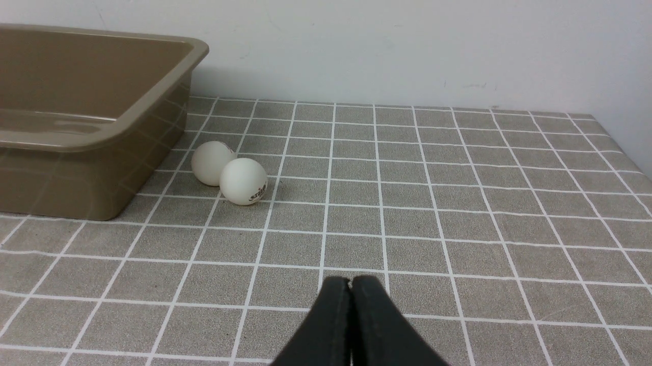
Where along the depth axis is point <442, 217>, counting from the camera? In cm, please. 39.9 cm
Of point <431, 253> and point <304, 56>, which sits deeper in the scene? point <304, 56>
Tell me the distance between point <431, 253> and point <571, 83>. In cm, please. 33.7 cm
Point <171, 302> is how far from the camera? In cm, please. 31.1 cm
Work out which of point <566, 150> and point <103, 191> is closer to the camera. point <103, 191>
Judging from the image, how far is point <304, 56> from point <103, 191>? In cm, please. 28.8 cm
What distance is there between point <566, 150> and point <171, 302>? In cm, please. 43.0 cm
